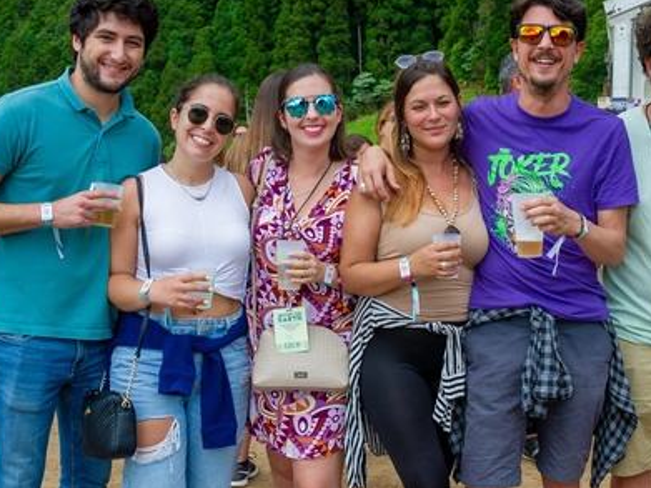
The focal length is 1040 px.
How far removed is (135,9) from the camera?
3.34 m

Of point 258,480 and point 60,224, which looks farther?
point 258,480

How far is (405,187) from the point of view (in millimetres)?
3267

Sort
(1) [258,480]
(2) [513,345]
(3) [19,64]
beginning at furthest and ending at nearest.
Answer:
(3) [19,64] > (1) [258,480] > (2) [513,345]

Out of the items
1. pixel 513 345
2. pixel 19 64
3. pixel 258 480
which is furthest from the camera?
pixel 19 64

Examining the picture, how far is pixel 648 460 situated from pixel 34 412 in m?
1.97

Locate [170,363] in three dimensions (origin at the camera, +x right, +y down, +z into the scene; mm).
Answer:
(-473, 372, 3274)

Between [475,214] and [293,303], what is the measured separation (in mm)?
670

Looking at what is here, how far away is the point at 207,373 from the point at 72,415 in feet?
1.62

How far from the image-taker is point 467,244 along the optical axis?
320 centimetres

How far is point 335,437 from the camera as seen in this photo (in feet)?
11.1

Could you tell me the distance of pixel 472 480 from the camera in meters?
3.20

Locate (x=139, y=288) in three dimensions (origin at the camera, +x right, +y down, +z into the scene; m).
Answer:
(-0.56, 0.14, 3.26)

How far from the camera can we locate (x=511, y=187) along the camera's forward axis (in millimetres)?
3063

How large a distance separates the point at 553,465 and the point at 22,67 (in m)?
48.9

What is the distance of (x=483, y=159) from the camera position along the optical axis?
3265mm

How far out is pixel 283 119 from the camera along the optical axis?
3.53 m

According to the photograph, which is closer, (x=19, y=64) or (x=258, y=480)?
(x=258, y=480)

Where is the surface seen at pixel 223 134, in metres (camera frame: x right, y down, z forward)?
(-0.32, -0.35, 3.40)

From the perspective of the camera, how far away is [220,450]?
3.44 m

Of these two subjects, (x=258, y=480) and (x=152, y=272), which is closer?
(x=152, y=272)

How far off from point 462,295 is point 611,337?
51 cm

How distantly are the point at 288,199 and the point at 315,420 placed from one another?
0.74 m
